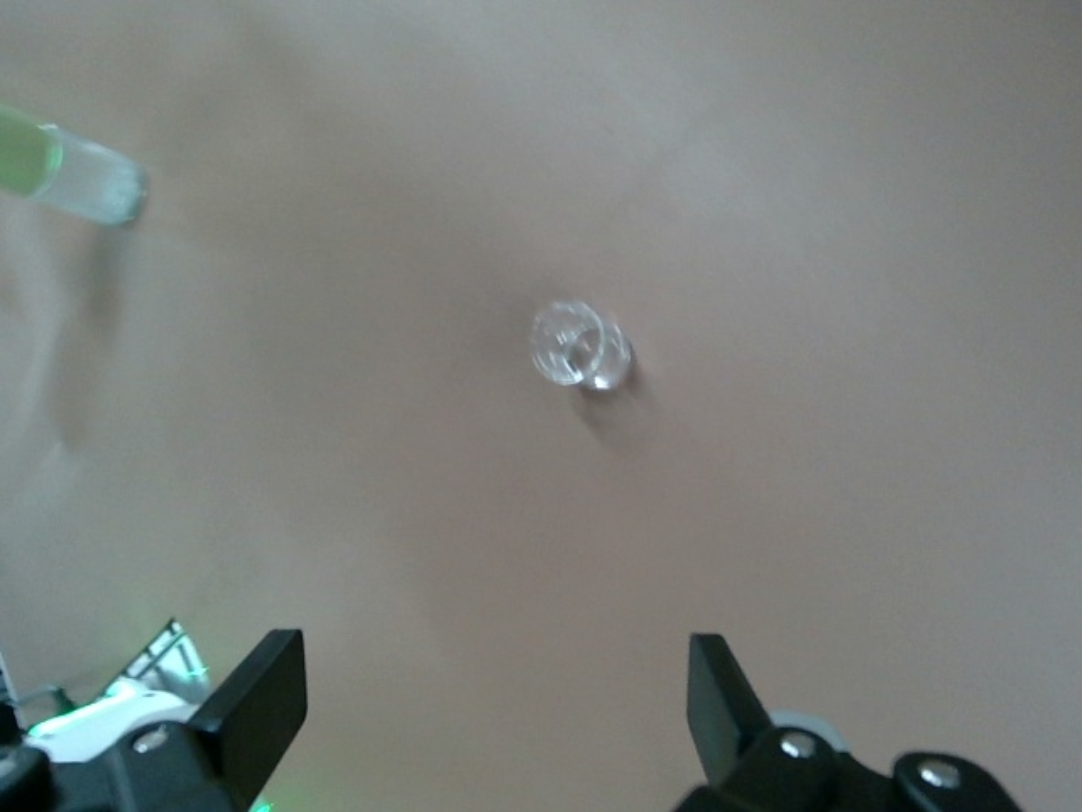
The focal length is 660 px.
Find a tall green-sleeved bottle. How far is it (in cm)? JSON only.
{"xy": [78, 180], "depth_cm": 61.6}
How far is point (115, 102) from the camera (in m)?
0.701
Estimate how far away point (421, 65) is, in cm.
52.6
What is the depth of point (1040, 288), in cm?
33.7
